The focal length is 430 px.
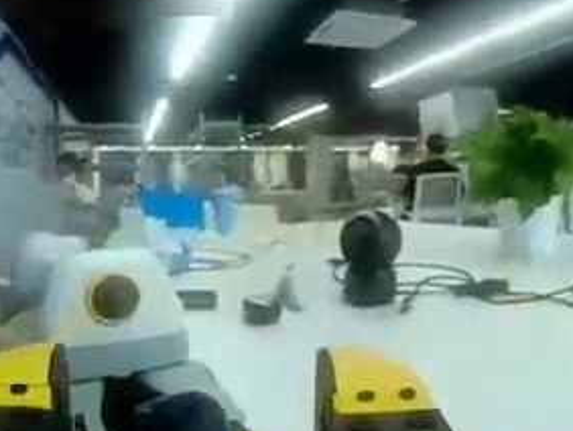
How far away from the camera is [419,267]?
852 millimetres

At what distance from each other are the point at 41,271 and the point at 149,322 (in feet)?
0.19

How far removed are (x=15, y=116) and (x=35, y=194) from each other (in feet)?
7.92

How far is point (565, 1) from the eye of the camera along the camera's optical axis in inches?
110.46

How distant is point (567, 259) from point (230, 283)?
671 mm

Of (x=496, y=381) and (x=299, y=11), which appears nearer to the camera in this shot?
(x=496, y=381)

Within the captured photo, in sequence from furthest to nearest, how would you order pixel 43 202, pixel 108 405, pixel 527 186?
1. pixel 43 202
2. pixel 527 186
3. pixel 108 405

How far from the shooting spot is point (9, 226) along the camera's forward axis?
3.651 feet

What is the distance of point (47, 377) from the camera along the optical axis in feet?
0.27

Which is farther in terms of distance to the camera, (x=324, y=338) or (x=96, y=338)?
(x=324, y=338)

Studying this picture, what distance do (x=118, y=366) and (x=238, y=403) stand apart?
0.18 meters

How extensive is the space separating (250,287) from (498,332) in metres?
0.43

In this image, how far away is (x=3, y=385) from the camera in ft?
0.24

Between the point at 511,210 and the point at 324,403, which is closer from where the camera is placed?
the point at 324,403

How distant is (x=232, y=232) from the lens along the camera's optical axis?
1433 mm

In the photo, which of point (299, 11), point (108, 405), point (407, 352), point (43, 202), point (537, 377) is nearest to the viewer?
point (108, 405)

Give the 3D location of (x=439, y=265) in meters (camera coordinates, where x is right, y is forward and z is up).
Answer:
(0.318, 0.852, -0.109)

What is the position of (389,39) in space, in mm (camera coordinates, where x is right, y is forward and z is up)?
(1082, 3991, 1703)

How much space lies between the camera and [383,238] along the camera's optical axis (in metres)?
0.61

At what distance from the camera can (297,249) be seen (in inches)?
44.76

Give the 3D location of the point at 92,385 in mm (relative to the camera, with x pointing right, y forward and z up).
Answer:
(-90, 186, -87)

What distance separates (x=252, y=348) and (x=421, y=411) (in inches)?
16.29

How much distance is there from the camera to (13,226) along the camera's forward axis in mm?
1147
